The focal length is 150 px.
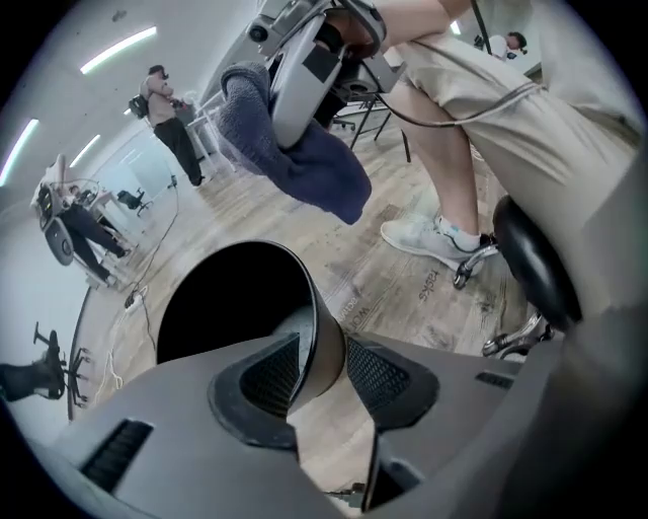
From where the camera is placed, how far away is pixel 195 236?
2.473 ft

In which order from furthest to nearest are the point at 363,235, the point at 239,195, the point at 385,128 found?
the point at 385,128
the point at 239,195
the point at 363,235

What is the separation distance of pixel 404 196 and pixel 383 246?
320 mm

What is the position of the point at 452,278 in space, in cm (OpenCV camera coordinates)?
(34.7, 5.1, 34.5)

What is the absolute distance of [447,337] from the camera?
0.889 feet

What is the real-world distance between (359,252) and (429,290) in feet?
0.730

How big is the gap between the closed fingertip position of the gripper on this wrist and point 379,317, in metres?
0.269

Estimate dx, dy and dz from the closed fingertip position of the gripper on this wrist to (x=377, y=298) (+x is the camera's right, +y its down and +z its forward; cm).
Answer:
(12.3, 4.4, 25.5)

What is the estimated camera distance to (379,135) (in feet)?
4.065

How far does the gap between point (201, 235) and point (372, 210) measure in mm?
912

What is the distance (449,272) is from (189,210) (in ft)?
5.838

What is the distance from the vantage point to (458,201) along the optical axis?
273 mm

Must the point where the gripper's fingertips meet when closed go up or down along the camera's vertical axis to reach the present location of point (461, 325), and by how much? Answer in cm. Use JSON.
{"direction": "down", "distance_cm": 10.4}

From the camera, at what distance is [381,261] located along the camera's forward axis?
42.6 centimetres

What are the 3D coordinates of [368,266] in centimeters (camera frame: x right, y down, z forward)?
(12.3, 1.8, 42.5)

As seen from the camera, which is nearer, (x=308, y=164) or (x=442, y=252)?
(x=308, y=164)

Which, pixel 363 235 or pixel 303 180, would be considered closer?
pixel 303 180

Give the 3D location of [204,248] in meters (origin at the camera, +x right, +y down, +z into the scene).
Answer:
(-0.609, -0.055, 0.653)

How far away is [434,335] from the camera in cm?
28.2

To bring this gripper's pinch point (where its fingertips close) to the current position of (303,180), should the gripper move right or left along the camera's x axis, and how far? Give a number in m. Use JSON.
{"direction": "left", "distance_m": 0.022}

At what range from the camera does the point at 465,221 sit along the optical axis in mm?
286

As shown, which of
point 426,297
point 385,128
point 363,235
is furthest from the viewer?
point 385,128

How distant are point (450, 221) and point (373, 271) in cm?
24.2

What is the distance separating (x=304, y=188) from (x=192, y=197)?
1981mm

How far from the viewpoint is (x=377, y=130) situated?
1.335 metres

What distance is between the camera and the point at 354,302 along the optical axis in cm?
37.1

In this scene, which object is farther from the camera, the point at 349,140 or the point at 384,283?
the point at 349,140
